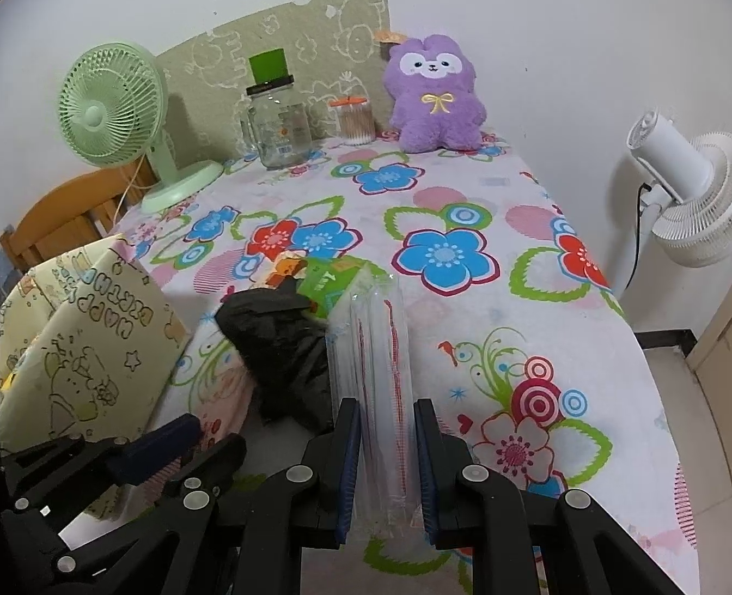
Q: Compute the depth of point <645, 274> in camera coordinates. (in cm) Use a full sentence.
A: The distance between the lens and point <645, 274> is 70.4 cm.
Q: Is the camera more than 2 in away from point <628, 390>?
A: Yes
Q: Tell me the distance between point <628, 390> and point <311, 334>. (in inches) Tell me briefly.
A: Straight-line distance, point <628, 390> to point <311, 334>: 7.3 in.
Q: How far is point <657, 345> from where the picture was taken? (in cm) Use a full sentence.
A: In camera coordinates, point <657, 345> has a depth of 87.7 cm.
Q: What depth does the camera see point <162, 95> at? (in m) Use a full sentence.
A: Relative to the camera, point <162, 95> sits at a depth of 0.357 m.
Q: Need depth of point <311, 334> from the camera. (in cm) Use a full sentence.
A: The camera is separated from point <311, 334> by 17.9 cm.
